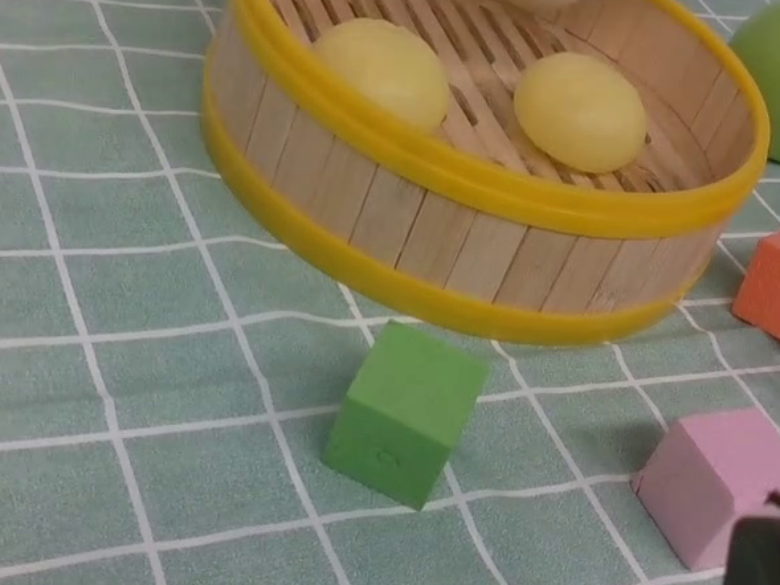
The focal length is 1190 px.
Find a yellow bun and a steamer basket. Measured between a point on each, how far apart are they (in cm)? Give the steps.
Yellow bun: at (576, 95), depth ≈ 46.3 cm
Steamer basket: at (523, 252), depth ≈ 39.7 cm
Difference across the image ≈ 7.0 cm
Depth difference = 46.3 - 39.7 = 6.6 cm
Total distance = √(difference across the image² + depth difference²) = √(7.0² + 6.6²) = 9.6 cm
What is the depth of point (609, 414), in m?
0.412
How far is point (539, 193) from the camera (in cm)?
38.2
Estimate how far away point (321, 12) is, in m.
0.497
